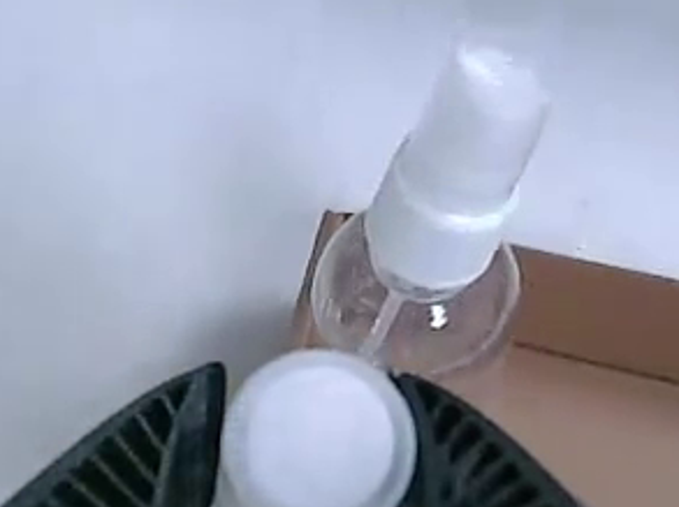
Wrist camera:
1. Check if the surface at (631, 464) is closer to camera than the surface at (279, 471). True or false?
false
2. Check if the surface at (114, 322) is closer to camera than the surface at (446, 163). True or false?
false
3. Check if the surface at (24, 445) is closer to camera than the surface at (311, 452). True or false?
false
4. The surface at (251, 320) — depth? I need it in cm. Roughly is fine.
approx. 31 centimetres
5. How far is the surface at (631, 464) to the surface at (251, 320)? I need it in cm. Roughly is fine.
approx. 11 centimetres
